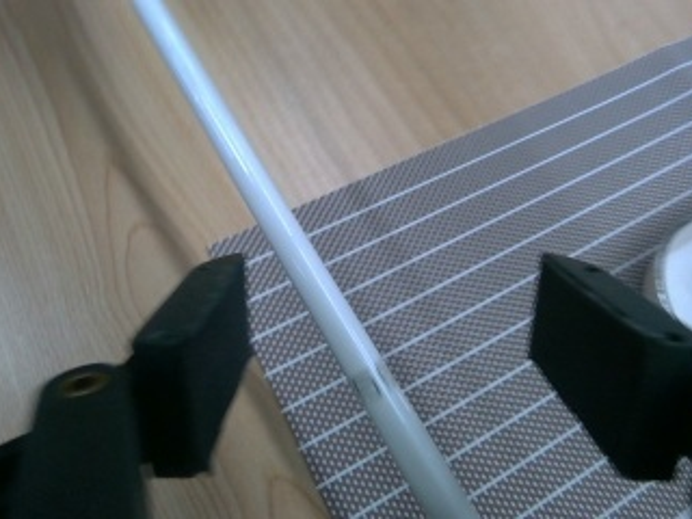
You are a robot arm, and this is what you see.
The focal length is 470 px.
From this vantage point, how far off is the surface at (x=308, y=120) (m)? ~0.19 metres
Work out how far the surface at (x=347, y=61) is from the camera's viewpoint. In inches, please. ~8 inches
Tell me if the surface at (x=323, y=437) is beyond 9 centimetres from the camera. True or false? True
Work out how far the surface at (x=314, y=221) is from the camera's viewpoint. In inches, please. ~7 inches
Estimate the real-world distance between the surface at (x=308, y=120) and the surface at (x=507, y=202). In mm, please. ~85 millimetres
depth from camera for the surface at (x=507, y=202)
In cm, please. ~18 centimetres
